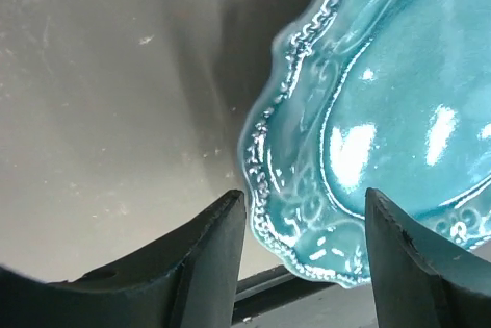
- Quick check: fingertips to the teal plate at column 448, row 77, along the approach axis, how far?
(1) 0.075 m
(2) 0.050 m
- (2)
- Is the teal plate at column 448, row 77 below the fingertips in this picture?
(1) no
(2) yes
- (1)
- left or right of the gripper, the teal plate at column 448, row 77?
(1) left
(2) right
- (2)
